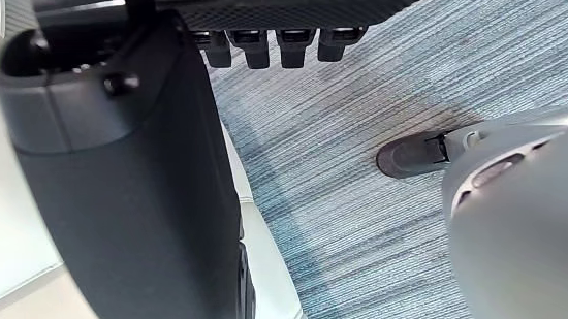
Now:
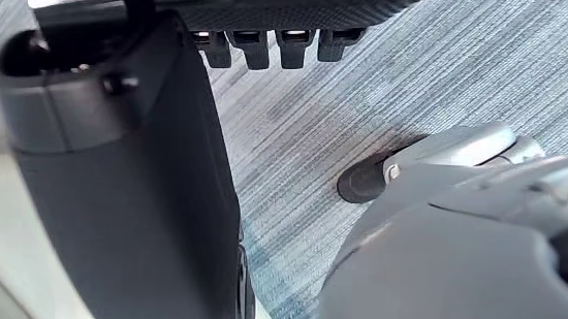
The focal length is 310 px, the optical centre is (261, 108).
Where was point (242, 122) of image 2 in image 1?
[292, 78]
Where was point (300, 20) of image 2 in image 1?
on the gripper
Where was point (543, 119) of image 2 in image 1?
out of view
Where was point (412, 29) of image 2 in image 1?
[494, 11]
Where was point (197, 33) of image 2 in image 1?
on the gripper
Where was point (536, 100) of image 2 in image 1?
out of view
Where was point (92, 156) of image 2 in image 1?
on the gripper
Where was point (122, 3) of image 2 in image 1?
on the gripper
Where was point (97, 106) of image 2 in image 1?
on the gripper
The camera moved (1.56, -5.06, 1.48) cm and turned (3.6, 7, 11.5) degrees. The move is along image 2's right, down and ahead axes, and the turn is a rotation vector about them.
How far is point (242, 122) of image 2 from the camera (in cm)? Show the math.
In image 1: (292, 78)
Lens distortion: small
With the camera's turn undone = (292, 78) rotated by (-3.6, -7, -11.5) degrees = (250, 96)
Disparity in y = 96 - 122 = -26 px
Pixels from centre = 96 - 108 = -12 px
Depth = (focal length * move down - pixels from centre * move ahead) / disparity = (310 * (-5.06) - (-12) * 1.48) / (-26) = (-1568.6 - (-17.76)) / (-26) = -1550.84 / (-26) = 59.6 cm
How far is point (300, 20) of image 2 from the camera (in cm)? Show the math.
In image 1: it moves with the camera, so can't triangulate
Depth by eye: about 7.2 cm
